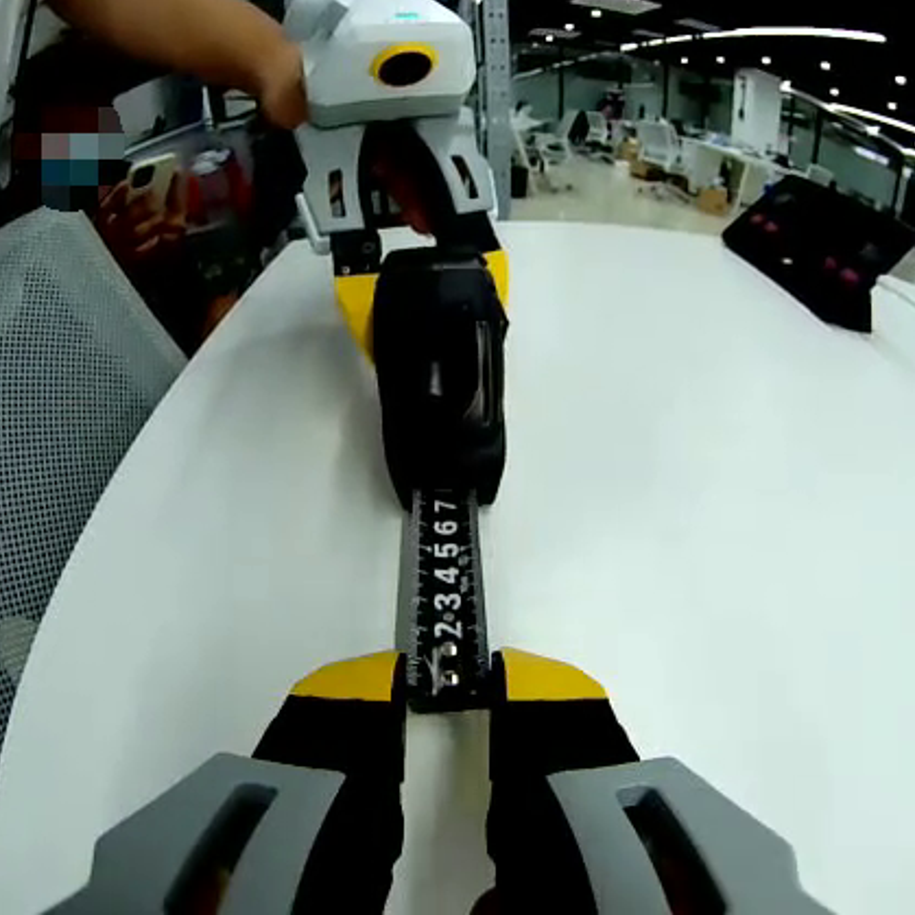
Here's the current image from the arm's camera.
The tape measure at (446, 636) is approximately 0.023 m in width.
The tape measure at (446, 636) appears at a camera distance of 0.118 m.
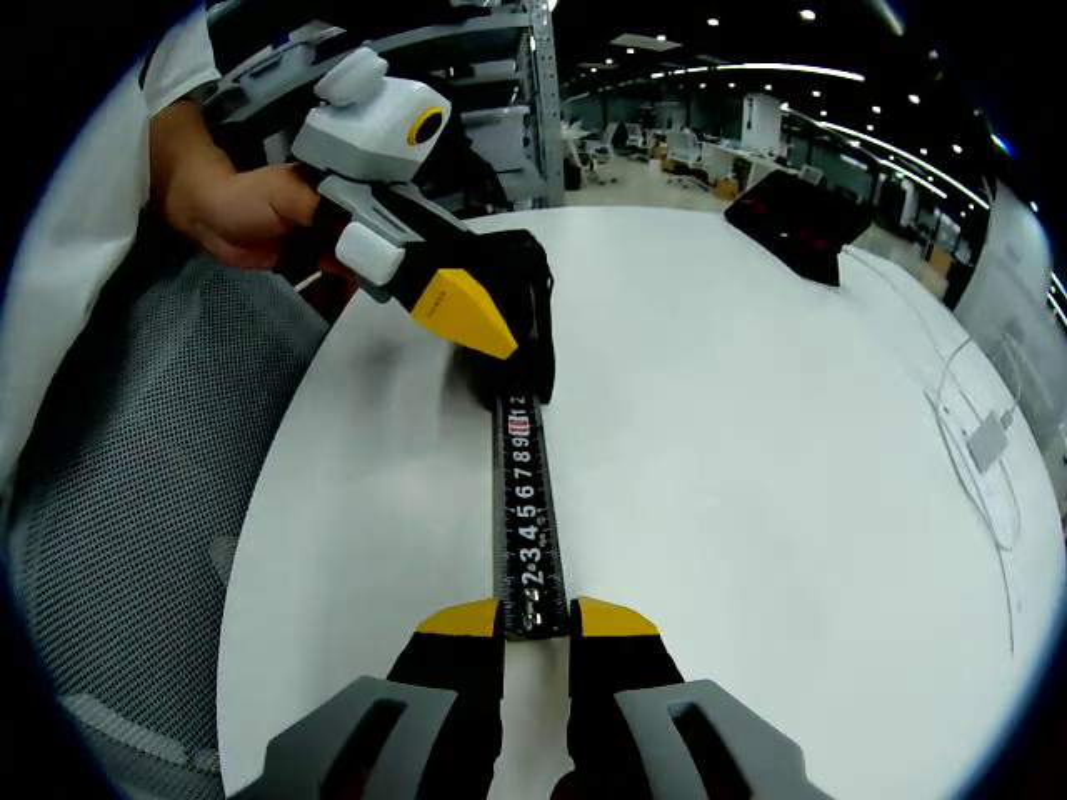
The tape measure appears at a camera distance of 0.111 m.
